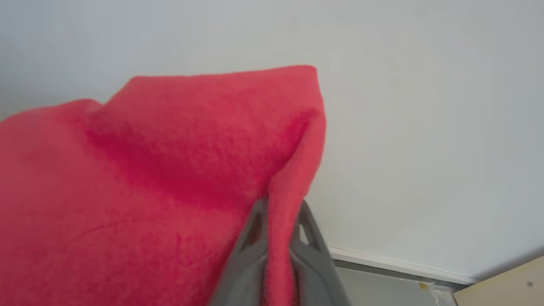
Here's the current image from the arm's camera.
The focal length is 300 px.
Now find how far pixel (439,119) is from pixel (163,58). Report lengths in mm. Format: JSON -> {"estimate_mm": 322}
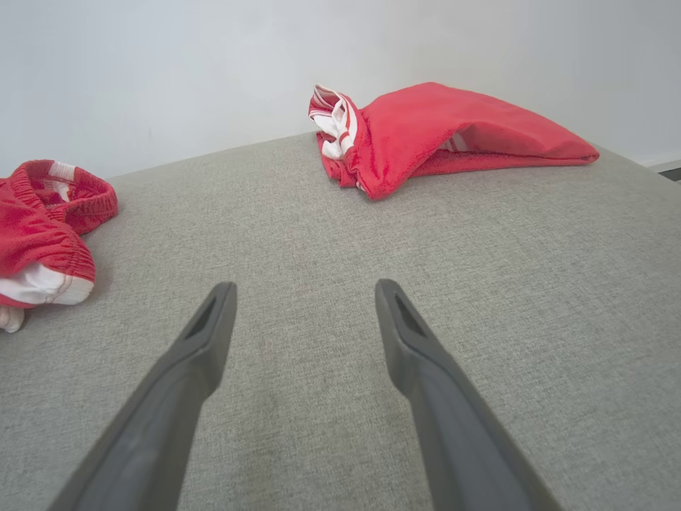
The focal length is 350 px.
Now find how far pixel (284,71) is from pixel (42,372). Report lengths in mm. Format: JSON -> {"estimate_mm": 494}
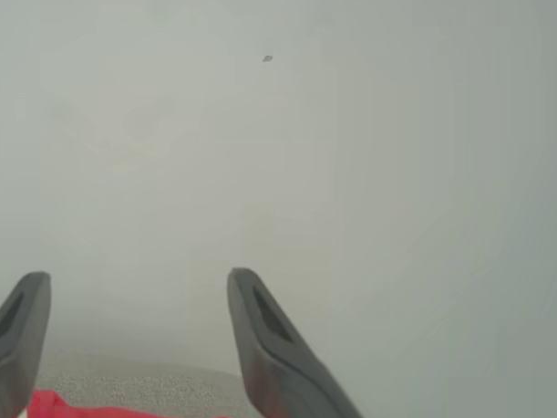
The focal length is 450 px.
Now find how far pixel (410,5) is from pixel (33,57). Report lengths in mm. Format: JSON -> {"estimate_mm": 272}
